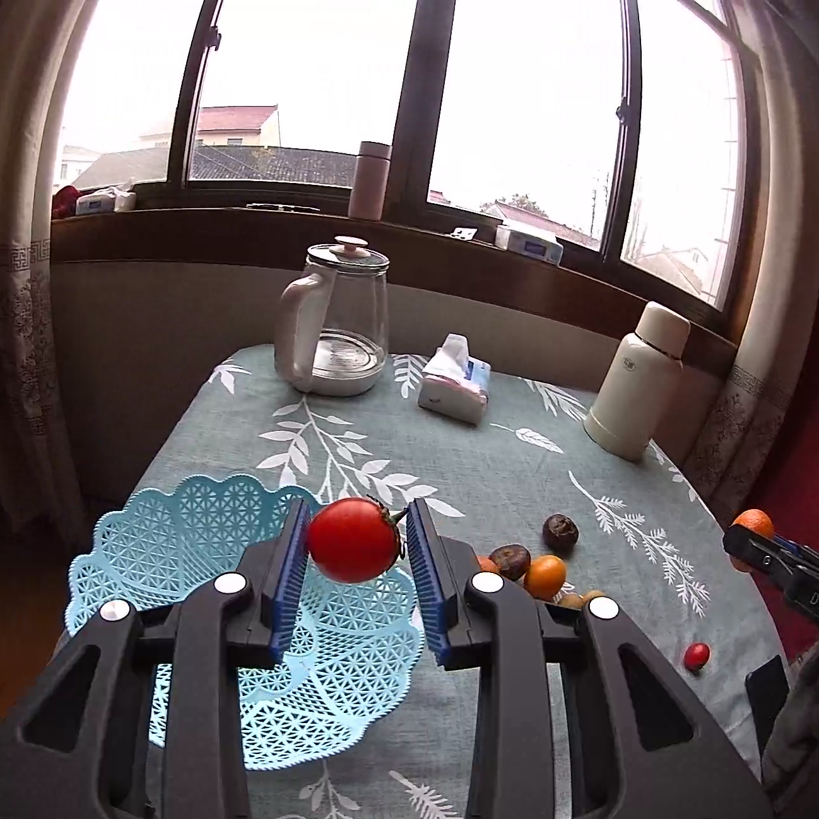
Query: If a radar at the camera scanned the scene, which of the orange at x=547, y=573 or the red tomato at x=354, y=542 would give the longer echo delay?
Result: the orange
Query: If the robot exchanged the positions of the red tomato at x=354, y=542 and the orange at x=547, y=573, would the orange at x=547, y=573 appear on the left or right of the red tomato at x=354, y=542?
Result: left
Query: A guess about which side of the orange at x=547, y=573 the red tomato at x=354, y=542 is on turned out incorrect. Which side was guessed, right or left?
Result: right
